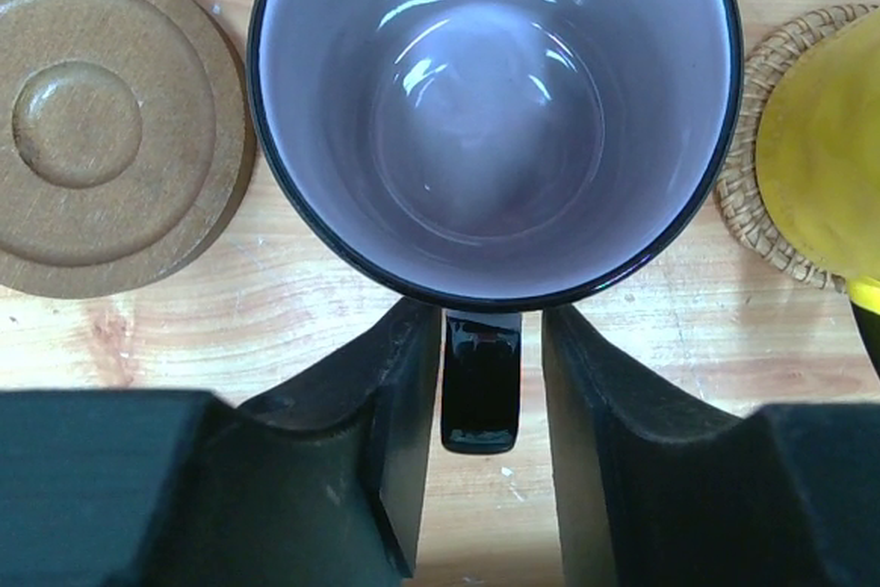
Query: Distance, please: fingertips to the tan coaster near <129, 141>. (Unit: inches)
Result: The tan coaster near <129, 141> is 5.2 inches away.
